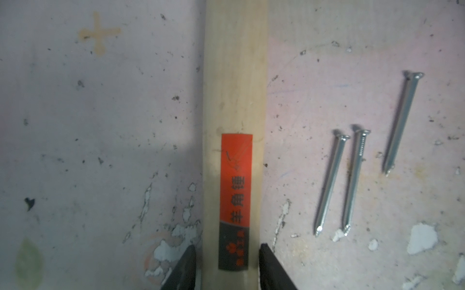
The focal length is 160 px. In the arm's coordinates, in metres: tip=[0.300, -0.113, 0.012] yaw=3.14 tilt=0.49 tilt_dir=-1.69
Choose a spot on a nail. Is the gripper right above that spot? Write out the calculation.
Nail: pixel (341, 138)
Going straight down, the gripper lands at: (227, 247)
Offset right in the picture: about 0.069 m
Offset up in the picture: about 0.060 m
Picture right, in the arm's axes = (cos(yaw), sin(yaw)) = (cos(3.14), sin(3.14)) = (-1.000, 0.002)
Picture up, in the arm's axes = (-sin(yaw), cos(yaw)) = (-0.002, -1.000)
Move = offset right * picture right + offset up * picture up = 0.069 * (-1.000, 0.002) + 0.060 * (-0.002, -1.000) = (-0.069, -0.060) m
Goal = tip + move = (0.300, -0.113) + (-0.069, -0.060) = (0.231, -0.173) m
Distance to move = sqrt((-0.069)^2 + (-0.060)^2) = 0.091 m
Lined up (within 0.02 m)? 0.091 >= 0.02, so no
